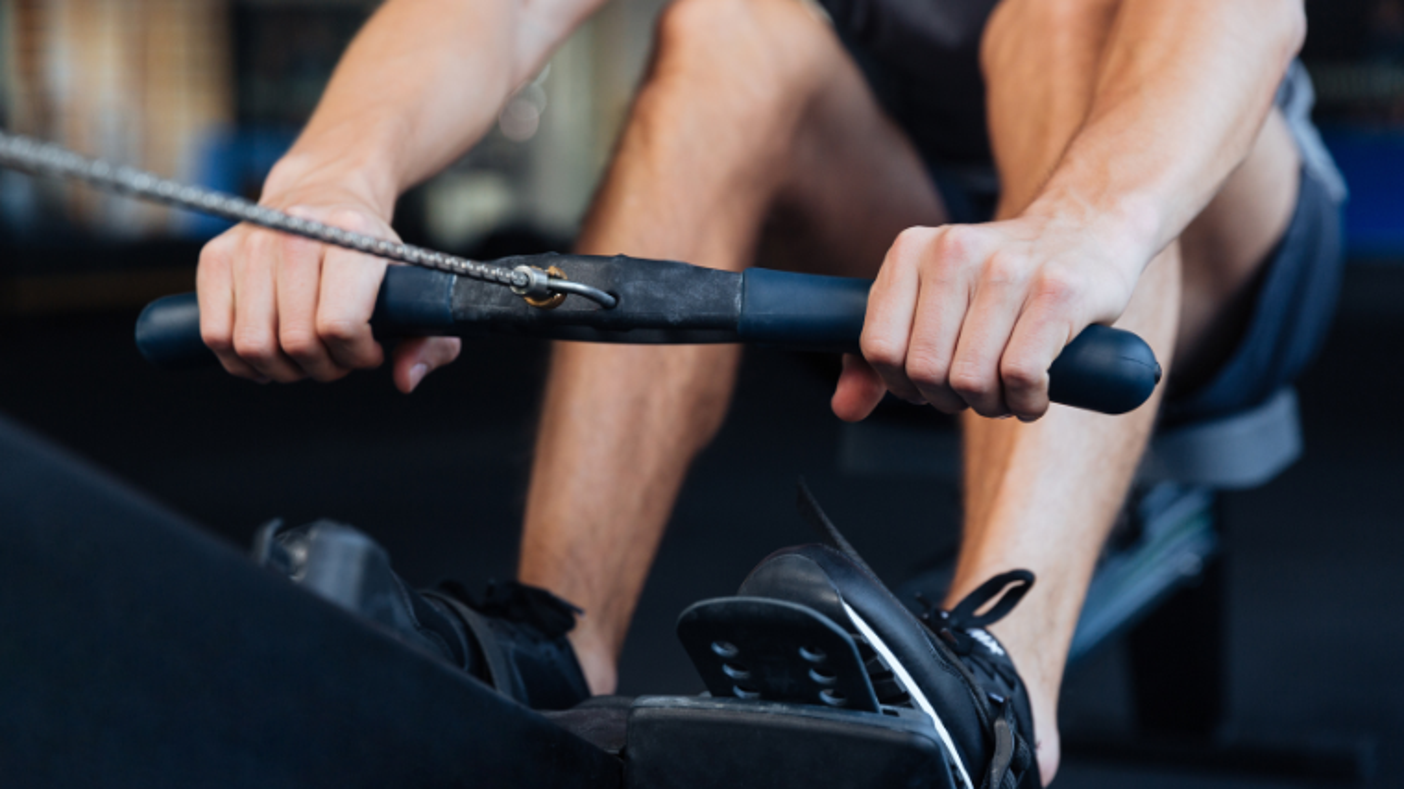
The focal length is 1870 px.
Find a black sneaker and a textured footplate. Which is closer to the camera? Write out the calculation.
Black sneaker: at (442, 614), depth: about 100.2 cm
Textured footplate: at (774, 653), depth: about 85.5 cm
Depths: 85.5 < 100.2
Answer: textured footplate
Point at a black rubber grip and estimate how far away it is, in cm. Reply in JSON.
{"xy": [765, 318], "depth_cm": 90.0}
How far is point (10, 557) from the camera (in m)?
0.72
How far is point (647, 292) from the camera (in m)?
0.90
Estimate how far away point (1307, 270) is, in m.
1.44
